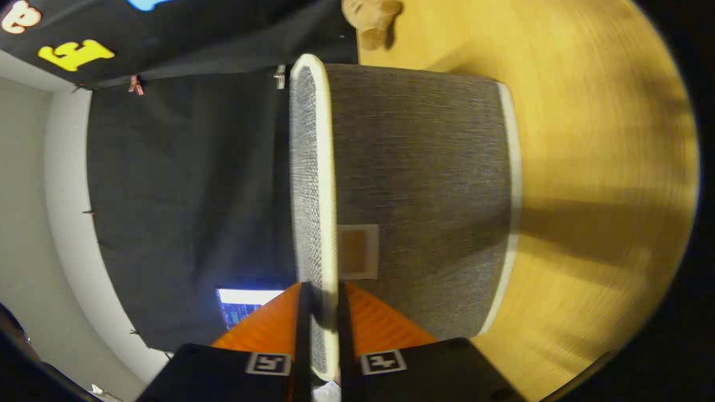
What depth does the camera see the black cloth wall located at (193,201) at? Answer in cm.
around 96.5 cm
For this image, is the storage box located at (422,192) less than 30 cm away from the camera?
yes
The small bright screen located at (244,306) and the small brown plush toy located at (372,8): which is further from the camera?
the small bright screen
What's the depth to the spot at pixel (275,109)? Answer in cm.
around 95.6 cm
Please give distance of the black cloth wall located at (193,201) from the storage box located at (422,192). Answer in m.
around 1.101 m
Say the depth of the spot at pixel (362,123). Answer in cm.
around 13.9 cm
